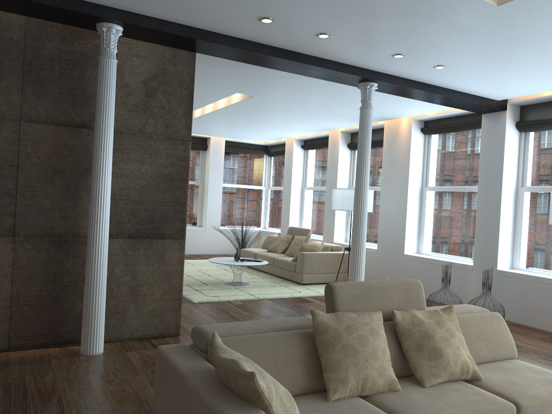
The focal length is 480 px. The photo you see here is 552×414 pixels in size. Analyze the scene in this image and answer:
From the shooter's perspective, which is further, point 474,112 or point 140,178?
point 474,112

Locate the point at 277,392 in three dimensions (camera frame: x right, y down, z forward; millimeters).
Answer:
(8, 801, 2069)

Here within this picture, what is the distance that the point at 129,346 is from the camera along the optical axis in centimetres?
447

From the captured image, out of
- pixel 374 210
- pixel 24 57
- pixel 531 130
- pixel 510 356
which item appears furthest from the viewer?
pixel 374 210

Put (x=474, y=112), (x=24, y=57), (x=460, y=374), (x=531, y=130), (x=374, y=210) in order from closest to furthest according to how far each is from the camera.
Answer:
1. (x=460, y=374)
2. (x=24, y=57)
3. (x=531, y=130)
4. (x=474, y=112)
5. (x=374, y=210)

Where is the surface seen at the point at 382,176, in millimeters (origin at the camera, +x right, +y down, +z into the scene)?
(1958, -570, 8790)

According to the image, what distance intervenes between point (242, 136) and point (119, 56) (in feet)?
23.4

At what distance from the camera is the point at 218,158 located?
12.3m

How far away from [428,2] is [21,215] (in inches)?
148

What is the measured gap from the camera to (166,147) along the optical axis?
15.6 feet

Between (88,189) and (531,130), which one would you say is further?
(531,130)

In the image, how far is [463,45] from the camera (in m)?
4.46

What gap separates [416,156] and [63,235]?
6.01 meters

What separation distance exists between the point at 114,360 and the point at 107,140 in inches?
74.9

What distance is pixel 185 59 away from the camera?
482 centimetres

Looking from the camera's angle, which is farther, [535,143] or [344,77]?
[535,143]

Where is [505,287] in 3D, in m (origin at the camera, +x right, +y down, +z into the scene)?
(3.14, 1.10, 6.54)

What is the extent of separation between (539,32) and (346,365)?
333 centimetres

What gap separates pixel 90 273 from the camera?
13.7ft

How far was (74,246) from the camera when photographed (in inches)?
172

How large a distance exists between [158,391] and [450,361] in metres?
1.72

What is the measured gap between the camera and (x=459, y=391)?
2.78 metres

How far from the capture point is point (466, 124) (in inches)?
294
